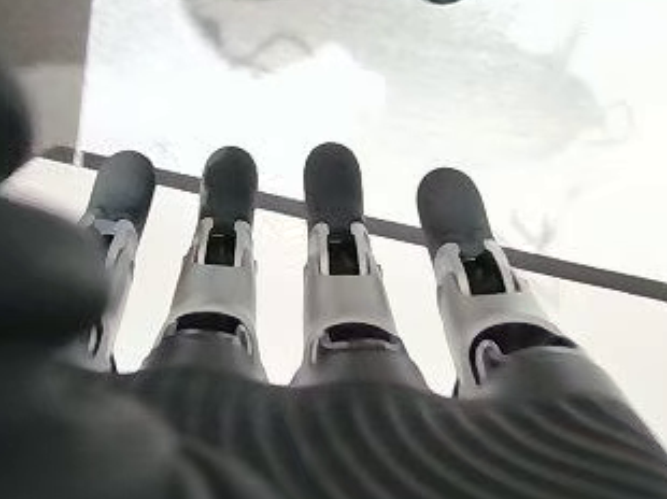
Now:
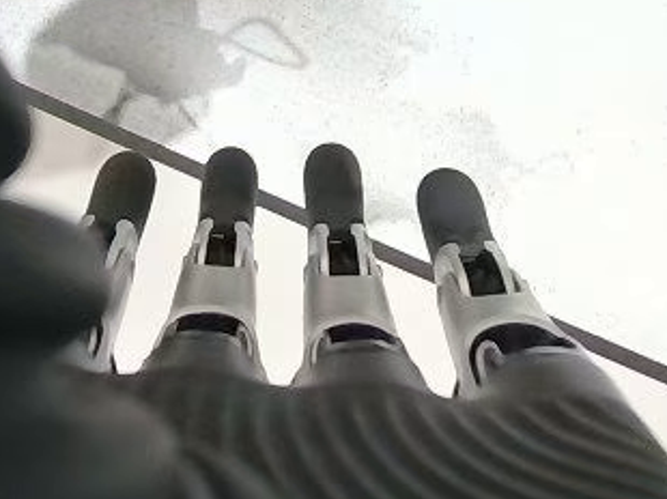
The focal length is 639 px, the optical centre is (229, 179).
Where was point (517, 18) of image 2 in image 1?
[587, 1]
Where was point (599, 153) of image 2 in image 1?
out of view
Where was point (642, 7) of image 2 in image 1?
out of view
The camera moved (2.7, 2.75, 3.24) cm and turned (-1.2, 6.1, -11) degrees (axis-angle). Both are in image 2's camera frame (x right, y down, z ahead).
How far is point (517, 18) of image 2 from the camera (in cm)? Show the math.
Match in image 1: (587, 1)
Lens distortion: small
With the camera's turn undone = (587, 1) rotated by (1.2, -6.1, 11) degrees = (531, 59)
Disparity in y = 59 - 18 = 41 px
Pixels from centre = 59 - 179 = -120 px
Depth = (focal length × move down - pixels from centre × move ahead) / disparity = (639 × 2.75 - (-120) × 3.24) / 41 = (1757.25 - (-388.8)) / 41 = 2146.05 / 41 = 52.3 cm
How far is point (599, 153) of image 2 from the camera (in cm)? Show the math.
Match in image 1: out of view, so can't triangulate
Depth by eye ≈ 55.1 cm
